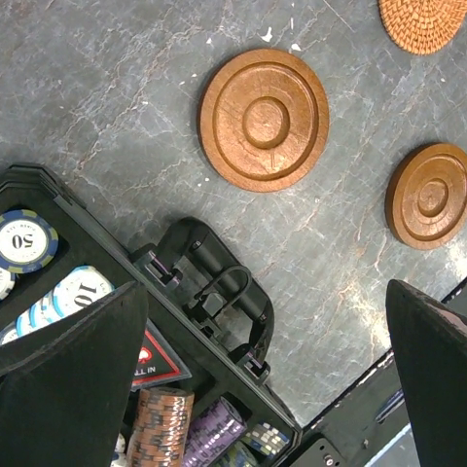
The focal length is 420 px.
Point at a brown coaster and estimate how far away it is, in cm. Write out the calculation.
Position in the image: (264, 111)
Edges: (264, 49), (264, 191)
Apparent size = 191 - 49 = 142 px
Physical size ≈ 10.7 cm
Distance from the camera = focal length · physical size / apparent size = 420 · 10.7 / 142 = 31.6 cm
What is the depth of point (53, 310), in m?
0.27
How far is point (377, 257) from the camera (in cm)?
43.1
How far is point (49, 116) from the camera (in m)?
0.28
